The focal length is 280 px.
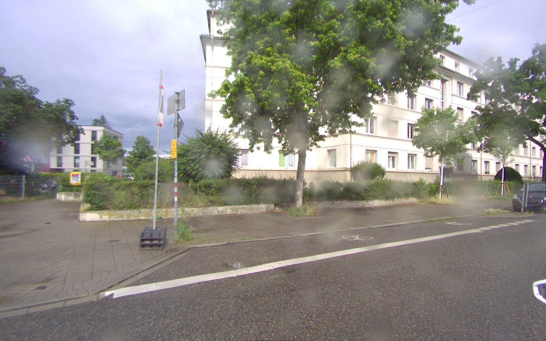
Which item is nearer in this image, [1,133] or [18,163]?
[1,133]

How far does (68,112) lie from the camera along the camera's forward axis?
17.6 m

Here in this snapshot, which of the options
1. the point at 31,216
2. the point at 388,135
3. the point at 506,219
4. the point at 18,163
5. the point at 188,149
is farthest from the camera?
the point at 388,135

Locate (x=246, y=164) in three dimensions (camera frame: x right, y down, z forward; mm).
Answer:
(-2674, -731, 26310)

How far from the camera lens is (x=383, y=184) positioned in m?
15.5

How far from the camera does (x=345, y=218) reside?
9.83 meters

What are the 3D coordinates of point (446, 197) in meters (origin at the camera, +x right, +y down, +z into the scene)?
(10.35, 1.47, 16.93)

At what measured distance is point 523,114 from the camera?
24956 millimetres

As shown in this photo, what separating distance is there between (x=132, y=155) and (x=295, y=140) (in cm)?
4228

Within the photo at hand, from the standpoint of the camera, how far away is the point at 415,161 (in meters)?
29.5

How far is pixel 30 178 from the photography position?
1880 cm

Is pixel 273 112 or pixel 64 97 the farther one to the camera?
pixel 64 97

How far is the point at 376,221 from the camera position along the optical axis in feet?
30.8

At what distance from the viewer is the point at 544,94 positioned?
22.5 meters

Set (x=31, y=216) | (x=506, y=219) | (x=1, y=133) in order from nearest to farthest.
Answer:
(x=31, y=216) → (x=506, y=219) → (x=1, y=133)

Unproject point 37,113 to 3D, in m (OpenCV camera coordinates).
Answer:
(-14.32, -3.43, 16.84)

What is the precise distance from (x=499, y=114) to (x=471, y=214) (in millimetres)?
22181

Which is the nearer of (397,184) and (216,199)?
(216,199)

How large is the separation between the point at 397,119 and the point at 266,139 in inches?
856

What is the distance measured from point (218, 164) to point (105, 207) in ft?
20.7

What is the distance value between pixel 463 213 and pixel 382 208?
3226 millimetres

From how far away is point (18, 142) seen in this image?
1753 cm

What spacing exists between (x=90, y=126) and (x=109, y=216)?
67930 millimetres
